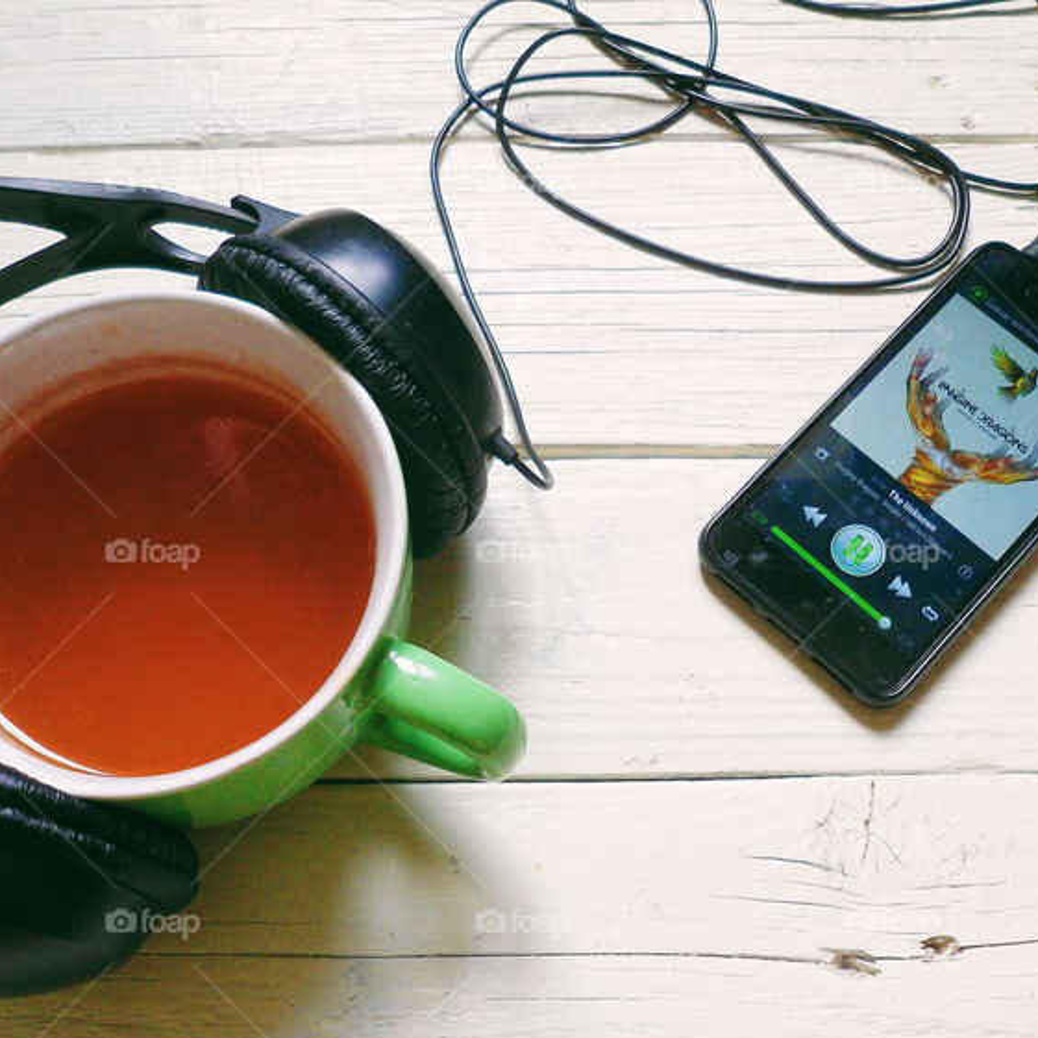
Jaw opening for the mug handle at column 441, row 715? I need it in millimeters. 21 mm
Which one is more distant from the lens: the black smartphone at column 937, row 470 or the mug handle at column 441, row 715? the black smartphone
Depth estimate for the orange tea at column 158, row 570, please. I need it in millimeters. 348 mm
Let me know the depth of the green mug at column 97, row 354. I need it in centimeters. 34.8 cm
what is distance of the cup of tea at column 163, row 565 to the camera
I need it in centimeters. 34.9 cm
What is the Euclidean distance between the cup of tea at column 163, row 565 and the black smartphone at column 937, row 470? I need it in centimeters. 21.6 cm
